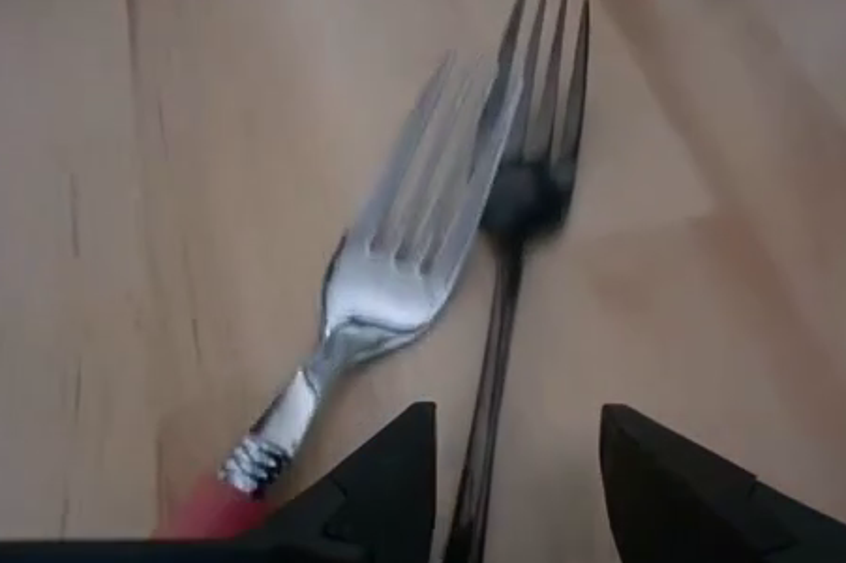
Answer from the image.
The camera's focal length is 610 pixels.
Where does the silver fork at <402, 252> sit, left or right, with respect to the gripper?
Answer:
left
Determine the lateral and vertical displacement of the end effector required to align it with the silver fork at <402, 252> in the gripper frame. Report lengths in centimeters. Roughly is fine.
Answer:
left by 3, then up by 3
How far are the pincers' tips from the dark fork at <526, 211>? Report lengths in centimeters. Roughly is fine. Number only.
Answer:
6
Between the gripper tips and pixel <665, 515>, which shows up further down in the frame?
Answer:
pixel <665, 515>
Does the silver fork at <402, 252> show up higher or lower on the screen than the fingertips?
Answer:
higher
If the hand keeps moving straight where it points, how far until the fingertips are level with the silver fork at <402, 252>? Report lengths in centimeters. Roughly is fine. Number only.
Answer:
3
